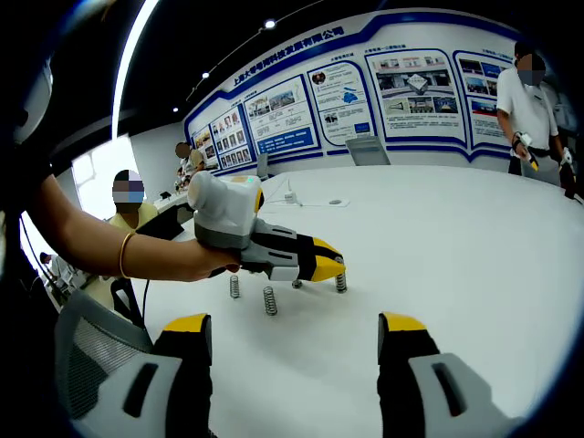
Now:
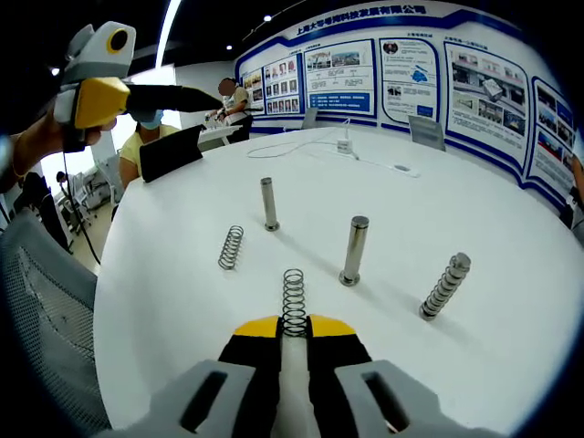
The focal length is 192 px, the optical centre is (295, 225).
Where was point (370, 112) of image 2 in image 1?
[315, 144]
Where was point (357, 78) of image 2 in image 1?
[295, 115]
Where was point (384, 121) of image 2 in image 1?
[329, 149]
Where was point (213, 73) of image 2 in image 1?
[165, 137]
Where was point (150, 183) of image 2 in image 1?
hidden
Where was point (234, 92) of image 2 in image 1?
[190, 155]
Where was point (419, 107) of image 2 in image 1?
[356, 125]
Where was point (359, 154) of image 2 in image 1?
[302, 201]
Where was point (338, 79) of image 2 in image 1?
[279, 121]
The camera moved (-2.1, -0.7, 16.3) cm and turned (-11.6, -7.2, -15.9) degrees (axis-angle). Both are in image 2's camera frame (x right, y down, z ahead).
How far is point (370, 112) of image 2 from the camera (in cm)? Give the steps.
Same point in image 1: (315, 144)
Lens distortion: too large to triangulate
Estimated depth ≈ 185.6 cm
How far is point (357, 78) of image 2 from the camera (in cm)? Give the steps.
Same point in image 1: (295, 115)
Lens distortion: too large to triangulate
Estimated depth ≈ 171.7 cm
